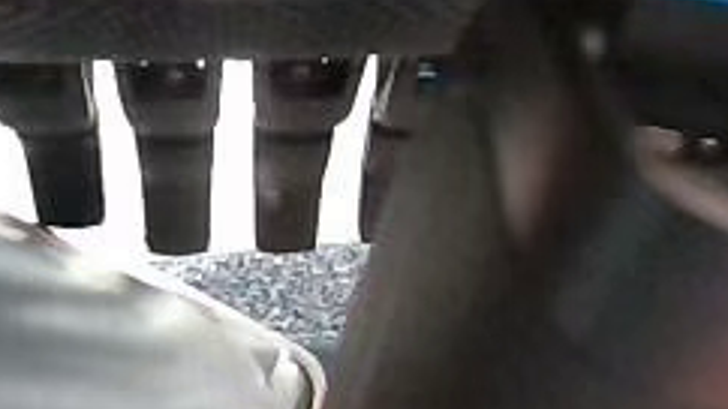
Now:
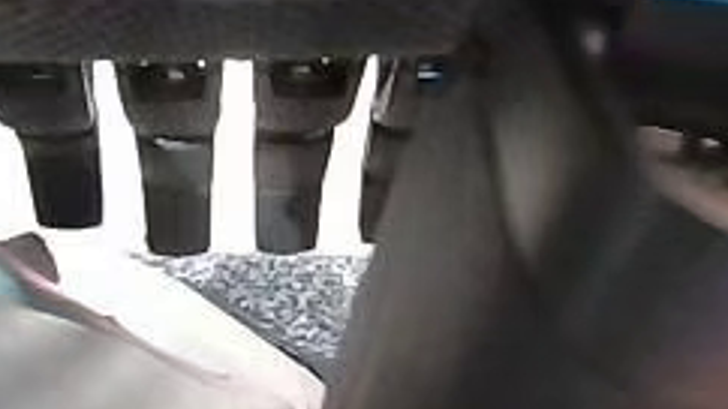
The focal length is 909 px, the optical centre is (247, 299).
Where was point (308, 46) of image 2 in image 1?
on the gripper
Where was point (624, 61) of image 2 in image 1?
on the gripper
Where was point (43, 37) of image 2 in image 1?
on the gripper
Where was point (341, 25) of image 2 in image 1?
on the gripper
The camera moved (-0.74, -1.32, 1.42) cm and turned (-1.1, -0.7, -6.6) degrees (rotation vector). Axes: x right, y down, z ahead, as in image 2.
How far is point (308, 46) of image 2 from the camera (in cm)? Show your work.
Same point in image 1: it moves with the camera, so can't triangulate
Depth: about 8.2 cm
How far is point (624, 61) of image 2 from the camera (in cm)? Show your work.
Same point in image 1: it moves with the camera, so can't triangulate
Depth: about 6.0 cm
